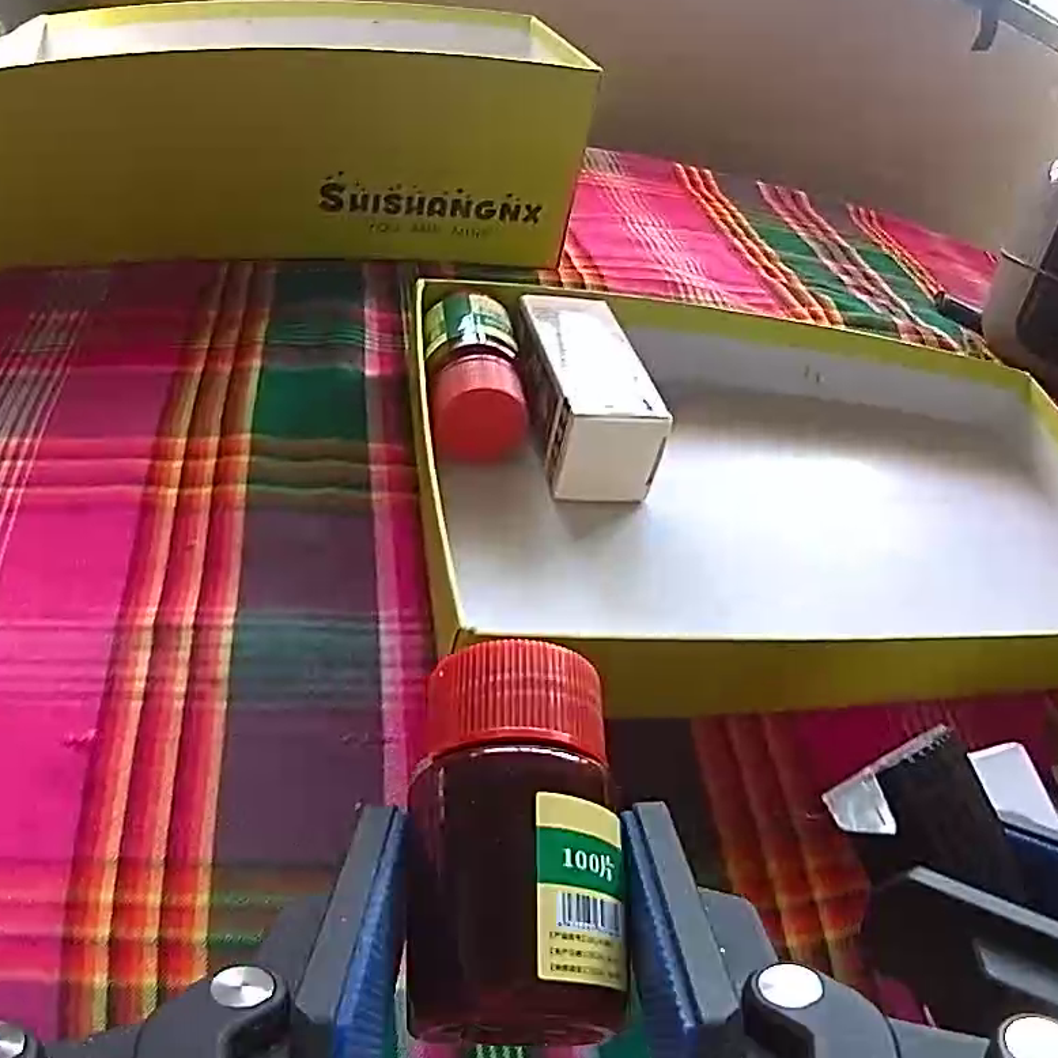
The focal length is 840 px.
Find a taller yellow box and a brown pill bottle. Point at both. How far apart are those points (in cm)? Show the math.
Taller yellow box: pixel (268, 159), depth ≈ 28.7 cm
Brown pill bottle: pixel (510, 876), depth ≈ 9.9 cm
Gap across the image ≈ 23.2 cm
Depth gap = 28.7 − 9.9 = 18.8 cm
Total distance = √(gap across the image² + depth gap²) = √(23.2² + 18.8²) = 29.9 cm
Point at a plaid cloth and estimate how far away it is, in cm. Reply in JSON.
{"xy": [6, 608], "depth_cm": 18.9}
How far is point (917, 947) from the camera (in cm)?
11.2
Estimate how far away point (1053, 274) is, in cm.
35.6
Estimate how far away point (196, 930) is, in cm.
15.0
